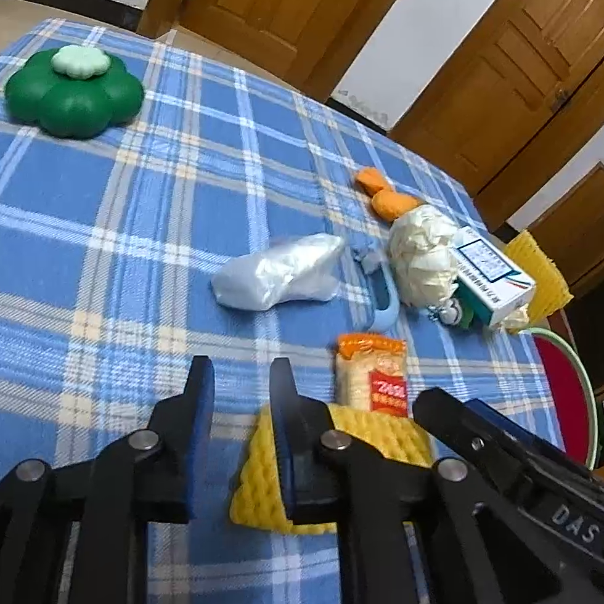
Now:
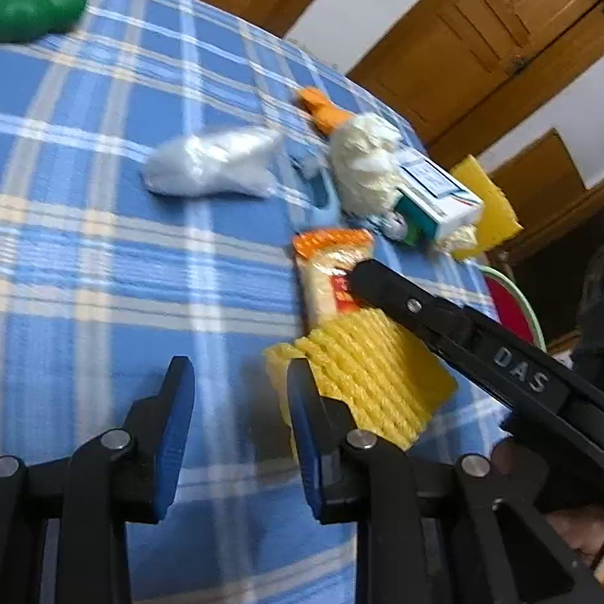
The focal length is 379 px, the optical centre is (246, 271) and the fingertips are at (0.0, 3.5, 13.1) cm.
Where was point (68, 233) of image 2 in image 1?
[143, 351]
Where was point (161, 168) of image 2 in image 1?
[231, 284]
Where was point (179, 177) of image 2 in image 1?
[249, 294]
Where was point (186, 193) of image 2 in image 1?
[256, 308]
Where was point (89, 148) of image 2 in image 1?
[157, 259]
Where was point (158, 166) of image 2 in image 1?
[228, 282]
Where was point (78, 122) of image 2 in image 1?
[146, 231]
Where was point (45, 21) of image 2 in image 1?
[104, 116]
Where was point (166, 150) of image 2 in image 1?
[236, 267]
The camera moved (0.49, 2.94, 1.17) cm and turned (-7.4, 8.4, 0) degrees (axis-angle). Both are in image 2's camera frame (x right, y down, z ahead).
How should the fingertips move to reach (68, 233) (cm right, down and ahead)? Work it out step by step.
In image 1: (143, 351)
Lens distortion: too large to triangulate
Depth by eye ~ 13.8 cm
Right of the camera ~ -7.1 cm
Down from the camera ~ -1.5 cm
Offset = (right, down, depth) - fingertips = (-7.1, -1.5, 13.8) - (0.0, 3.5, 13.1) = (-7.1, -5.0, 0.7) cm
Between the fingers? no
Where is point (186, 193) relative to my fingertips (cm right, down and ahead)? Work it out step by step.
In image 1: (256, 308)
Lens distortion: small
With the camera's turn undone = (256, 308) rotated by (7.4, -8.4, 0) degrees = (200, 259)
Parallax in y = 259 - 193 = 66 px
Pixels from centre = 259 - 271 = -12 px
Depth = (focal length * move down - pixels from centre * move ahead) / parallax = (379 * 2.94 - (-12) * 1.17) / 66 = (1114.26 - (-14.04)) / 66 = 1128.3 / 66 = 17.1 cm
Right of the camera = (x - centre x) * depth / focal length = (186 - 246) * 17.1 / 379 = -2.7 cm
Down from the camera = (y - centre y) * depth / focal length = (193 - 271) * 17.1 / 379 = -3.5 cm
Offset = (right, down, depth) - fingertips = (-2.7, -3.5, 17.1) - (0.0, 3.5, 13.1) = (-2.7, -7.0, 4.0) cm
Between the fingers? no
